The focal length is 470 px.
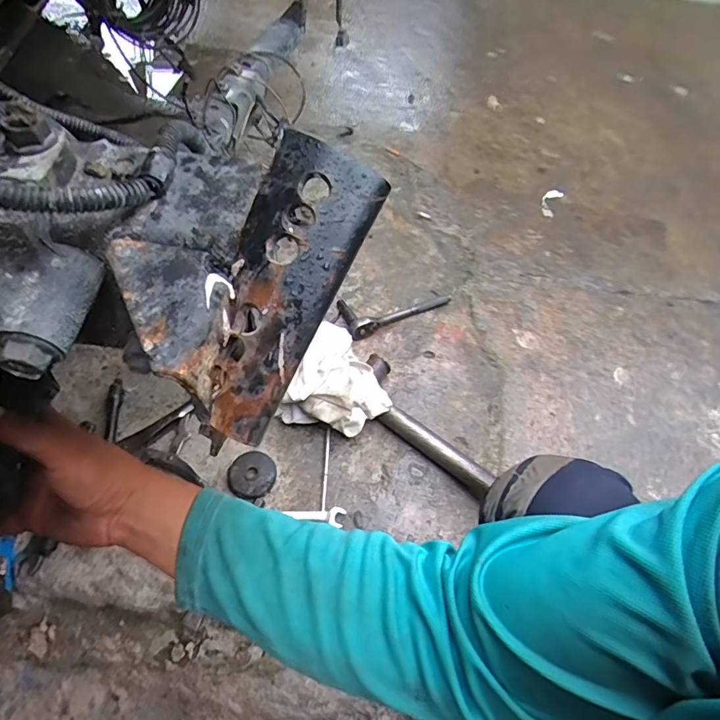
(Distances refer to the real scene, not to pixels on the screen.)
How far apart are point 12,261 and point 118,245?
0.047 meters

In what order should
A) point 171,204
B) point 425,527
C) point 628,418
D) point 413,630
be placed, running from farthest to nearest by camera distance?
point 628,418 > point 425,527 > point 413,630 > point 171,204

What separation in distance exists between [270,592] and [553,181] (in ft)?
3.768

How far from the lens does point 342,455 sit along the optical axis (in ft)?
2.279

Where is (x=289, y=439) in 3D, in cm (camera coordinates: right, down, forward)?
(-10.3, 11.7, 68.9)

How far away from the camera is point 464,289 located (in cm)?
90.9

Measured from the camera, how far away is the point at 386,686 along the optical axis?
304mm

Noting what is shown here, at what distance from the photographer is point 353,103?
3.740ft

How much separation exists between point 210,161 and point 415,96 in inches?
44.67

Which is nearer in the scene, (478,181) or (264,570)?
(264,570)

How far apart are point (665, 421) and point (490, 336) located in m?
0.331

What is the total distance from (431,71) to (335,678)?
1361 mm

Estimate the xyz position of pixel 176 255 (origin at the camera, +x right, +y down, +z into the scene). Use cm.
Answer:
(-8.4, -4.8, 21.7)

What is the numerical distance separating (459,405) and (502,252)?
1.322ft

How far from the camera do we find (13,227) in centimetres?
20.1

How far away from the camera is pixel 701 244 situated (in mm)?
1102

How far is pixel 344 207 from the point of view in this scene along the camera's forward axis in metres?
0.210

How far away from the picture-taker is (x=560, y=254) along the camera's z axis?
1.005 metres

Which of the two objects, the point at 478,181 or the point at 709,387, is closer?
the point at 709,387

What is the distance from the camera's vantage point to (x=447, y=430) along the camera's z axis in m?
0.714

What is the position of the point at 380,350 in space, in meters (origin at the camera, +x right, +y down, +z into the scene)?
(0.033, -0.016, 0.786)

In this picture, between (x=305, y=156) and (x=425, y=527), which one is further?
(x=425, y=527)

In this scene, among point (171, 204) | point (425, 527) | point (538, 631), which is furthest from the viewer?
point (425, 527)
